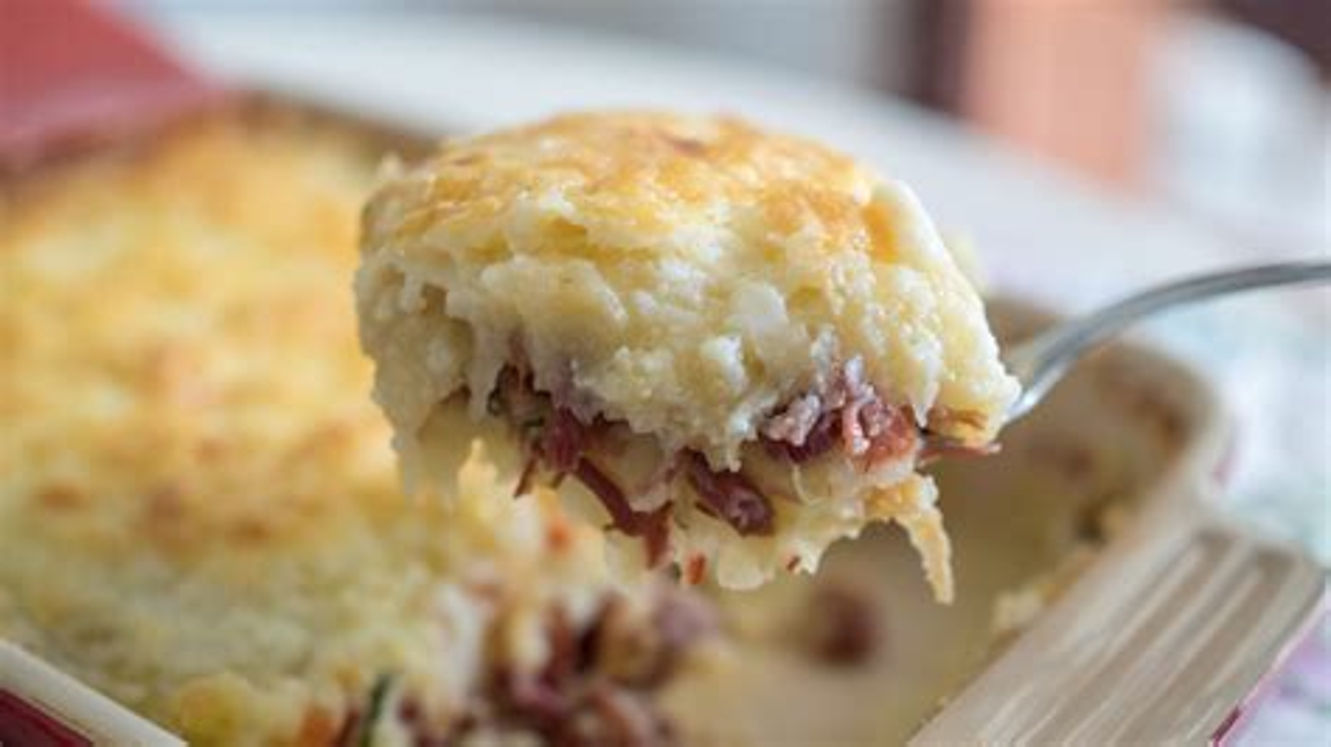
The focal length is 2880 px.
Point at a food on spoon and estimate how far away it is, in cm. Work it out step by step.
Position in the image: (678, 338)
Endpoints: (363, 254), (998, 422)
Span in the image = sqrt((998 - 363)^2 + (422 - 254)^2) = 657 px
Real span ≈ 8.0 cm
Distance from the camera = focal length * real span / span in the image = 2880 * 8.0 / 657 = 35.1 cm
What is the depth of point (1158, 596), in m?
0.381
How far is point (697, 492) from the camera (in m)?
0.353
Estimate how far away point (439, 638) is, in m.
0.402
